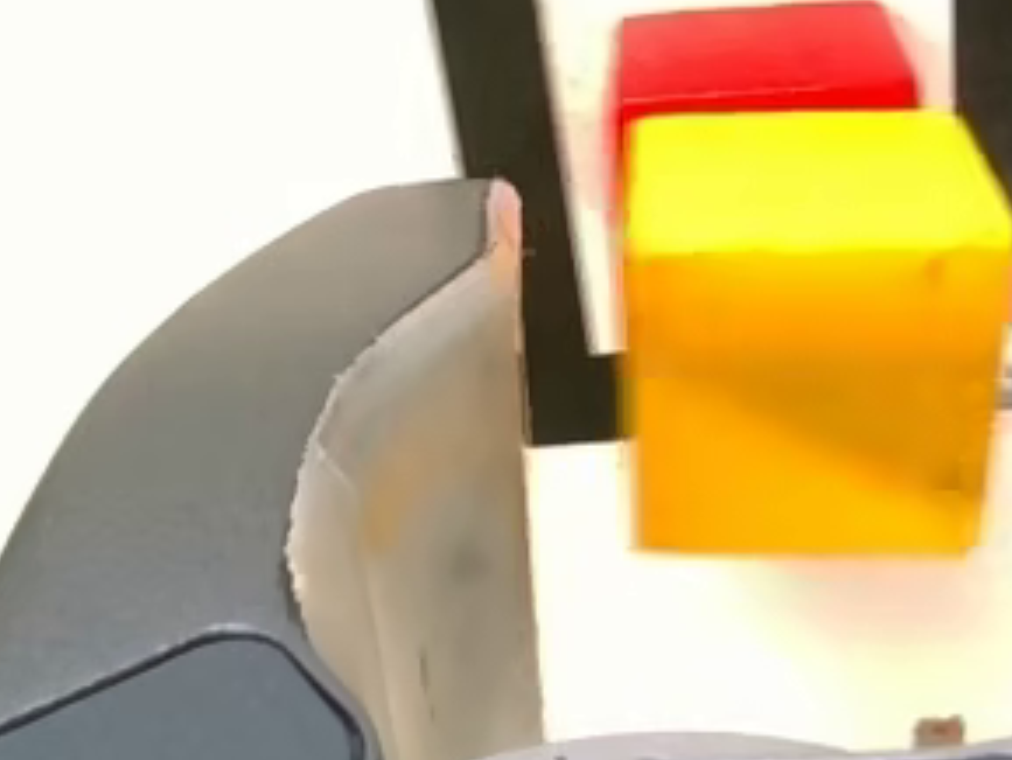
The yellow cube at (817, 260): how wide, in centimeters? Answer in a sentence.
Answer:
To grasp the yellow cube at (817, 260), the gripper must open about 4.0 centimeters.
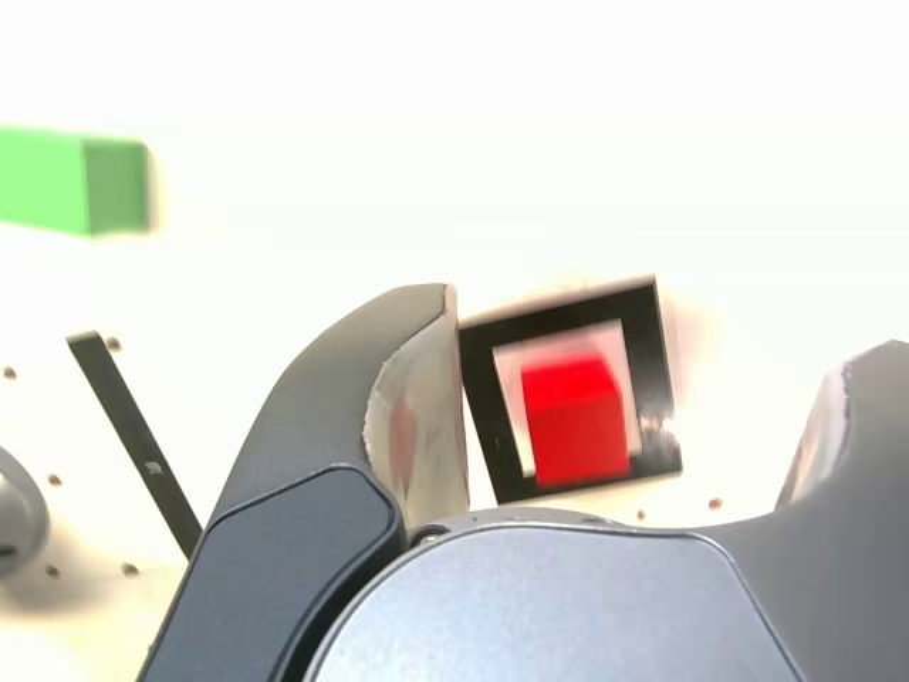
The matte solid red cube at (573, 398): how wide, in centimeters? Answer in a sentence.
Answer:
To grasp the matte solid red cube at (573, 398), the gripper must open about 4.1 centimeters.
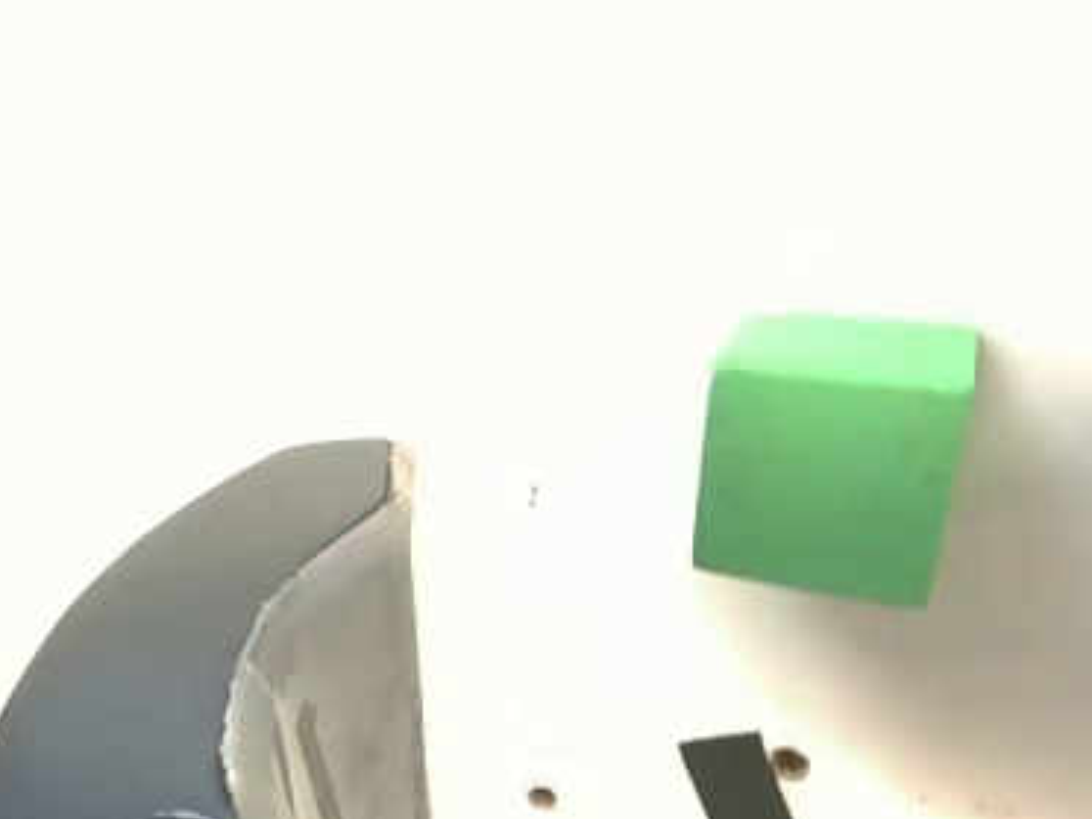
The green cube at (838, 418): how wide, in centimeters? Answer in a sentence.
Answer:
To grasp the green cube at (838, 418), the gripper must open about 3.9 centimeters.
